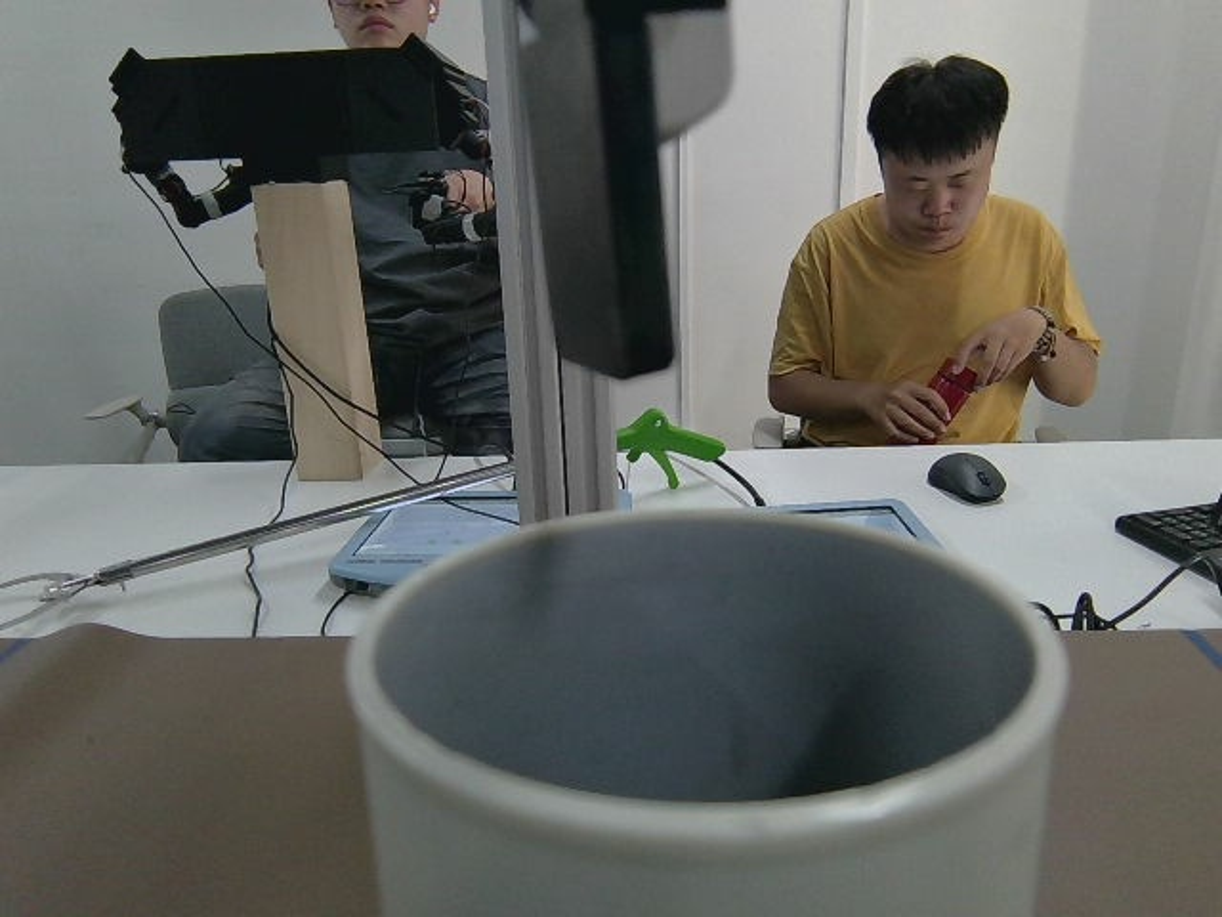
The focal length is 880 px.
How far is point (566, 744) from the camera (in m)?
0.14
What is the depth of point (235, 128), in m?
1.07
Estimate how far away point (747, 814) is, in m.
0.08
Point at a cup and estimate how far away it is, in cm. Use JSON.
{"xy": [732, 711], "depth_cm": 14.5}
